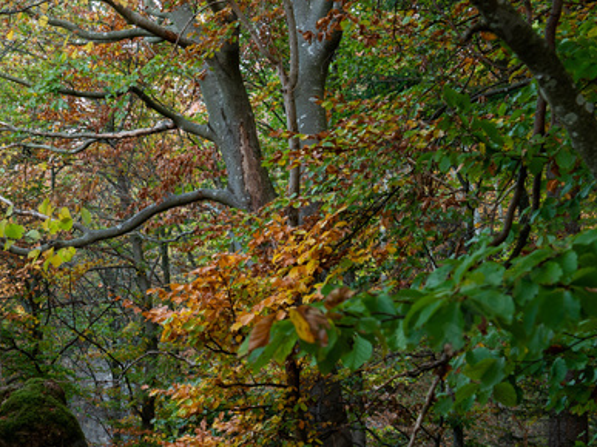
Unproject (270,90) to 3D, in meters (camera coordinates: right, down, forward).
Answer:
(-0.48, -2.02, 11.55)

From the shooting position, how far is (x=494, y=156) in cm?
350

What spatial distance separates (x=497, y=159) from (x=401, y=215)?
159cm

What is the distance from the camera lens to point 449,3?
7.79m

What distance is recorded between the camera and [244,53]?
41.3ft

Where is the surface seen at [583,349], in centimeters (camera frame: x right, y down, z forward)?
(113, 52, 332)

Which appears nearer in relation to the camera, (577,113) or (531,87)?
(577,113)

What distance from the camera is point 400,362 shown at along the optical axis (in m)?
8.45

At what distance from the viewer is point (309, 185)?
269 inches

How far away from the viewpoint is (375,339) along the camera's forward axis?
200 centimetres

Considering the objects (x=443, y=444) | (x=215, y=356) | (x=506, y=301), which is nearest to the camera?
(x=506, y=301)

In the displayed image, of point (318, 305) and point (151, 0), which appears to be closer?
point (318, 305)

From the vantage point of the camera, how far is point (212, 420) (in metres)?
9.66

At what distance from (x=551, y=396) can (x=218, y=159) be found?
10092 mm

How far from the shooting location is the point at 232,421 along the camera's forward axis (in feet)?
24.3

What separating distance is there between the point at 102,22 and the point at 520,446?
28.1 ft

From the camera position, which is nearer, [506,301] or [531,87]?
[506,301]

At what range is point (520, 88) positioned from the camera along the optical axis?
4283 mm

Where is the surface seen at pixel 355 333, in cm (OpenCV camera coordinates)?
(13, 27, 186)

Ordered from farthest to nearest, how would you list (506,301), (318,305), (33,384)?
(33,384)
(318,305)
(506,301)

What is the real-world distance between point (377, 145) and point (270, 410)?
319 centimetres

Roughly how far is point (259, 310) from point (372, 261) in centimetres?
167

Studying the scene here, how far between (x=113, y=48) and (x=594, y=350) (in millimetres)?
8503
